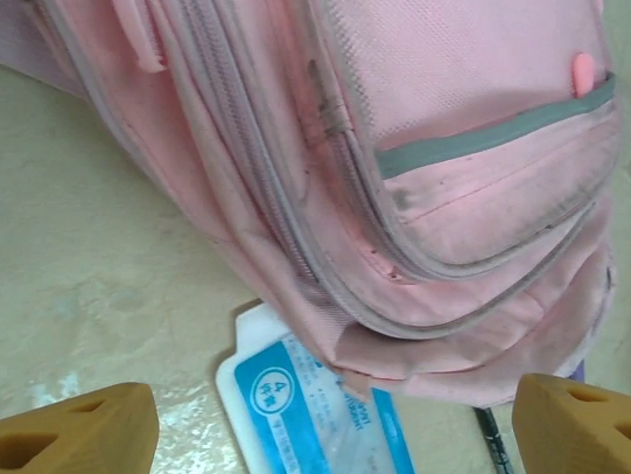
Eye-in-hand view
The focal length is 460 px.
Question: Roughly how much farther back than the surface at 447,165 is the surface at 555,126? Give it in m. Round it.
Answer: 0.05 m.

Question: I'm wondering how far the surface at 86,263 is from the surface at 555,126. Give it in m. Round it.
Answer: 0.22 m.

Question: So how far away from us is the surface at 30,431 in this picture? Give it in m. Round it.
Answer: 0.07 m.

